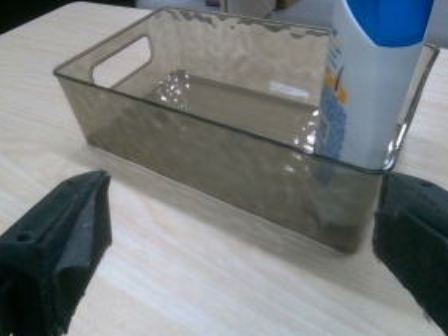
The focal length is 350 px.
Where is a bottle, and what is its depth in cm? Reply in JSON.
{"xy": [384, 0], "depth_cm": 13.4}
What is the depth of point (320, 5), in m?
1.996
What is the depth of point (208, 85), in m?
0.387
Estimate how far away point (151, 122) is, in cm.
24.6
